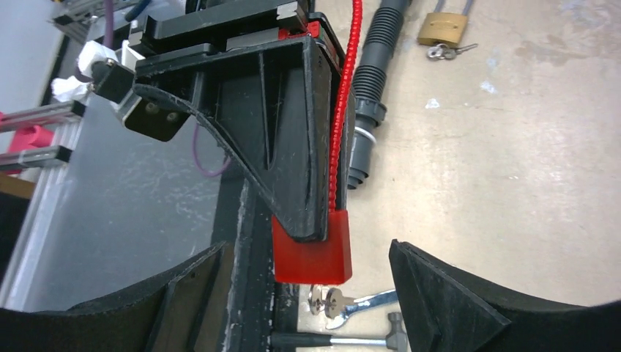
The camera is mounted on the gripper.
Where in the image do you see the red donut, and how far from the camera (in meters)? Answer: Not in frame.
Find the lock and give the pixel. Answer: (311,254)
